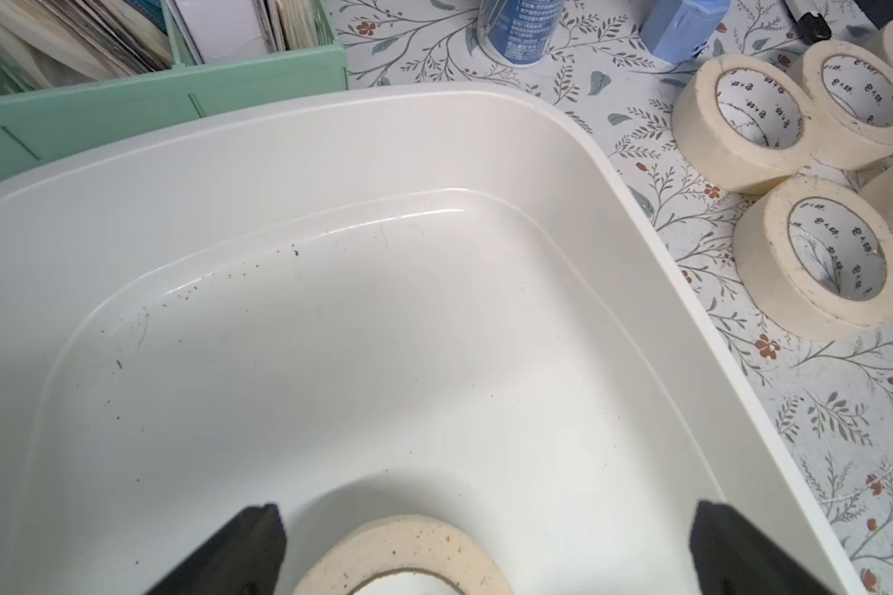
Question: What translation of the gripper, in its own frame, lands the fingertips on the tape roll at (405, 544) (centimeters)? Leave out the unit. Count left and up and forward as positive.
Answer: (+3.5, -10.9, +6.9)

